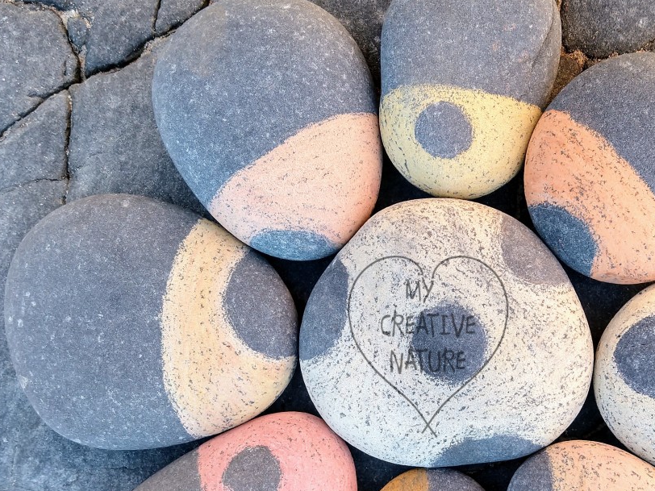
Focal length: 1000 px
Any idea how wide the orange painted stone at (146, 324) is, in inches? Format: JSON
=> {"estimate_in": 2.8}
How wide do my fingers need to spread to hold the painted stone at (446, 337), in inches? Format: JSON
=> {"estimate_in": 3.3}
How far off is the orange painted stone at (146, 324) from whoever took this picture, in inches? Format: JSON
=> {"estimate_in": 11.2}
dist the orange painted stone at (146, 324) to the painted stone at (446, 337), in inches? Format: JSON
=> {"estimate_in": 3.4}
